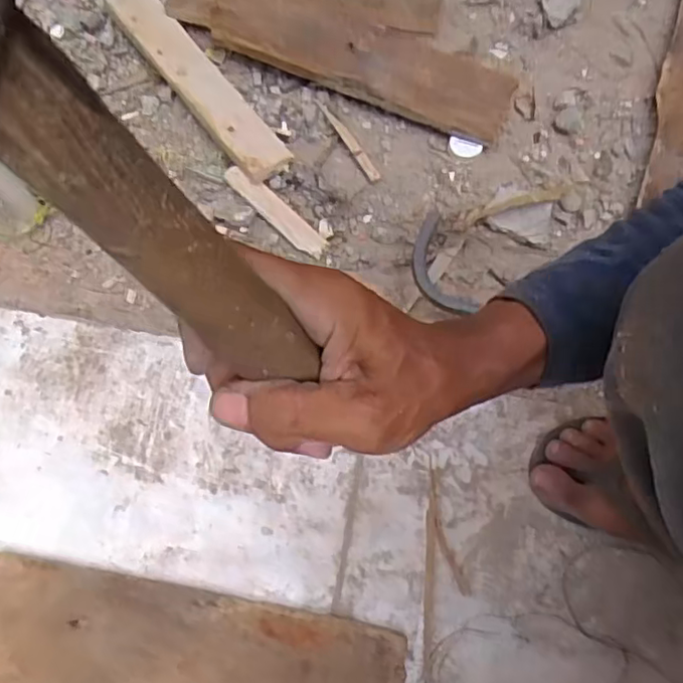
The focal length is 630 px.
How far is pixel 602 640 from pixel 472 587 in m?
0.11

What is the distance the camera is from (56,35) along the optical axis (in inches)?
32.88

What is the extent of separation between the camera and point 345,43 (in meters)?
0.76

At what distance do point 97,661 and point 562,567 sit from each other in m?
0.38

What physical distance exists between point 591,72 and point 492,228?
0.27 metres

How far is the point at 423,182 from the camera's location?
736 millimetres

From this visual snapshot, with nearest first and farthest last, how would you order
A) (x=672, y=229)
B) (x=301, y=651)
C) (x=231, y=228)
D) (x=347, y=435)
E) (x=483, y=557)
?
(x=347, y=435) → (x=672, y=229) → (x=301, y=651) → (x=483, y=557) → (x=231, y=228)

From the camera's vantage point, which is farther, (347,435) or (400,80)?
(400,80)

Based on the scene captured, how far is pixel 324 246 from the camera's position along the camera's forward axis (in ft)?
2.26

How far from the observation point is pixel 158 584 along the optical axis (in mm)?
522

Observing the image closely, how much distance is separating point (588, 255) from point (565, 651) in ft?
1.16

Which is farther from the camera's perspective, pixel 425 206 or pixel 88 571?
pixel 425 206

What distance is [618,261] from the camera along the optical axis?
0.31 meters

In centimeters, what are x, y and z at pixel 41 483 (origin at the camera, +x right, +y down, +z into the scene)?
(-26.8, 12.7, 56.1)

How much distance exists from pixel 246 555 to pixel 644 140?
25.24 inches

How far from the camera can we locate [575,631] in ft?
1.68

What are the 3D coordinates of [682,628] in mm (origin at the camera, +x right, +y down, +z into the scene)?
(275, 231, 506)

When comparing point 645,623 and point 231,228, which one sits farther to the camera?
point 231,228

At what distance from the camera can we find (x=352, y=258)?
69.1 cm

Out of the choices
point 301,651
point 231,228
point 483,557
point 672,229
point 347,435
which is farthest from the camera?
point 231,228

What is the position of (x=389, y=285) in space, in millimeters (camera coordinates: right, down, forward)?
(50, -58, 646)

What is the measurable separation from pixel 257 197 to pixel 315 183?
2.84 inches

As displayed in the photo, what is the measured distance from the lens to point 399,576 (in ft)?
1.74
